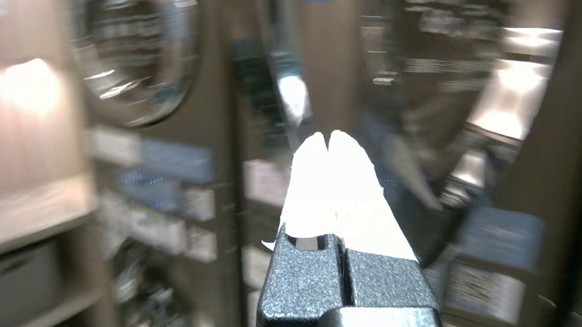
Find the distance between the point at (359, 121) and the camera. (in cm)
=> About 64.6 centimeters.
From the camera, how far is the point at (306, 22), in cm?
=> About 66.0 centimeters.
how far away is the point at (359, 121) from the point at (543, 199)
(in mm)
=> About 322 millimeters.
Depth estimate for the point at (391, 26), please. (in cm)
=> About 57.5 centimeters.
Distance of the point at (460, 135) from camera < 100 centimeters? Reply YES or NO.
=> YES.
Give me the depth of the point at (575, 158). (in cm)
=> About 47.7 centimeters.
